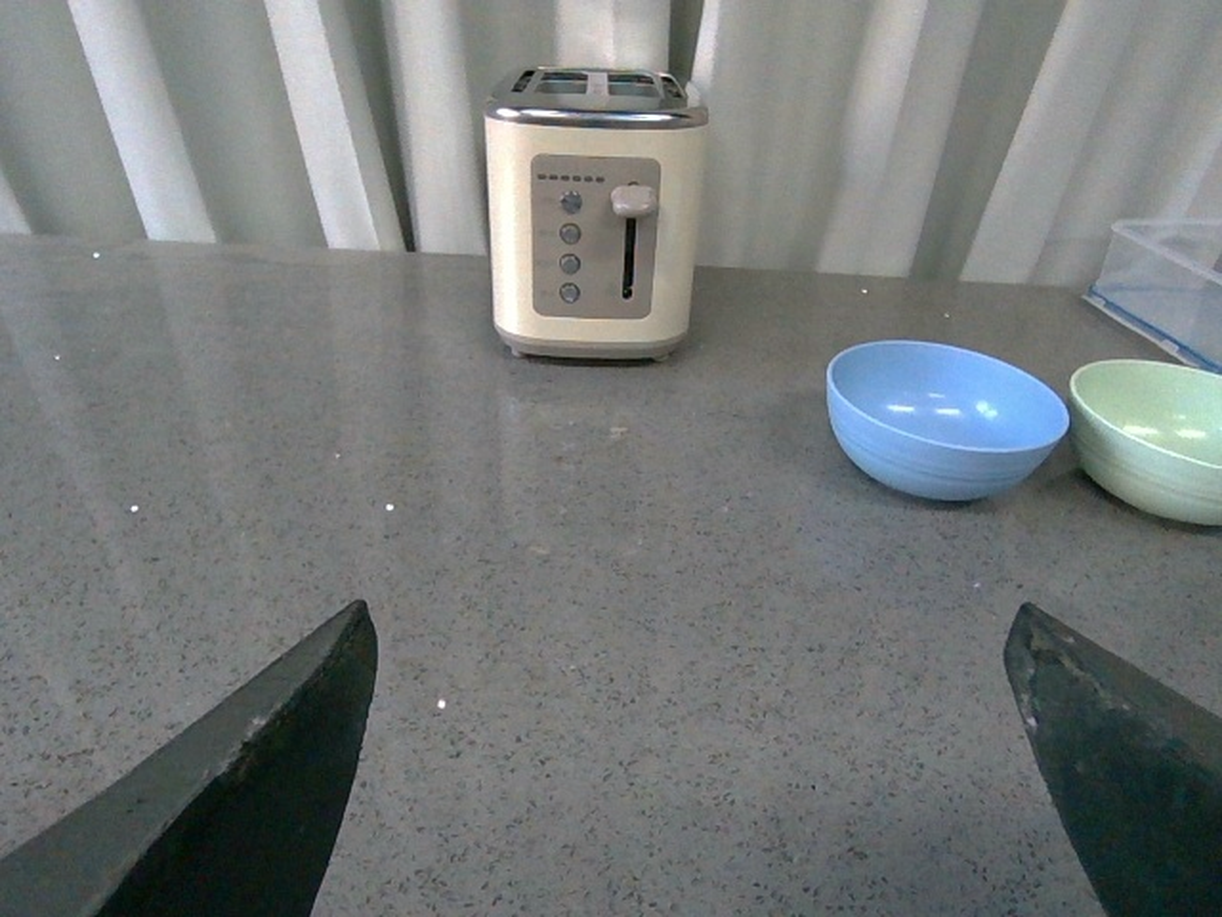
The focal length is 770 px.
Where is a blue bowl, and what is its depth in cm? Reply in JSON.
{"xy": [944, 421], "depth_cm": 50.0}
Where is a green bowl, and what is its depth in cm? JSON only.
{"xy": [1142, 419], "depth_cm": 50.4}
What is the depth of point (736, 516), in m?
0.432
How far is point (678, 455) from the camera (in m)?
0.488
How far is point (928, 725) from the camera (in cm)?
31.1
